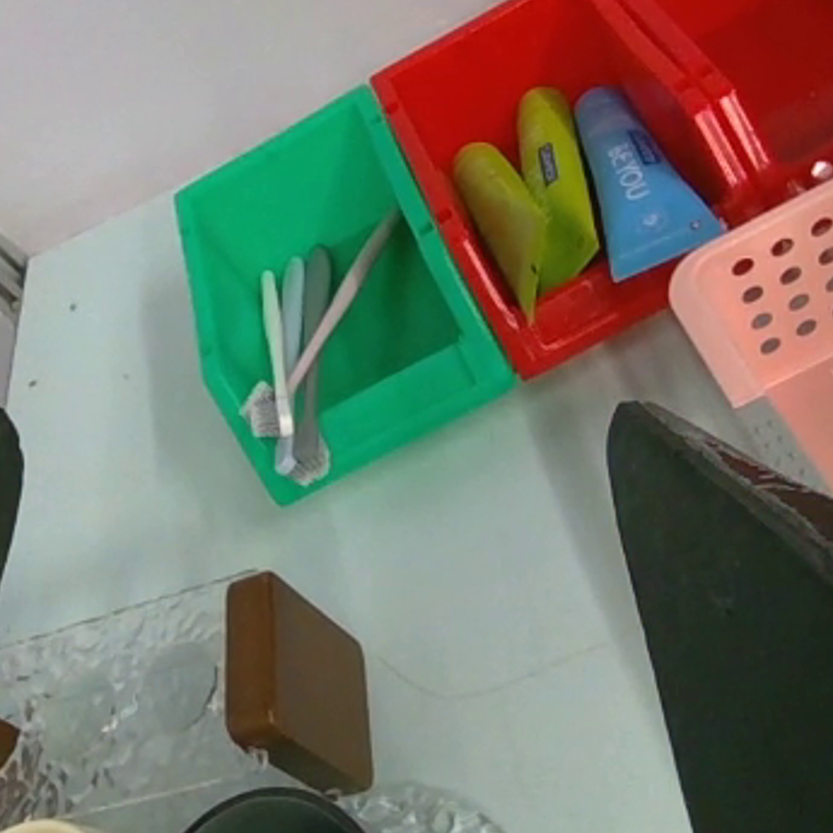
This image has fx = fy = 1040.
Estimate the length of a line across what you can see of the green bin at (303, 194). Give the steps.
Physical size ≈ 12.1 cm
Opposite edges: (200, 357), (440, 237)
Size in the image = √((440 − 200)² + (357 − 237)²) = 268 px
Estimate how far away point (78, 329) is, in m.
0.678
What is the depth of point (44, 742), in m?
0.454
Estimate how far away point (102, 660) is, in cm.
44.4
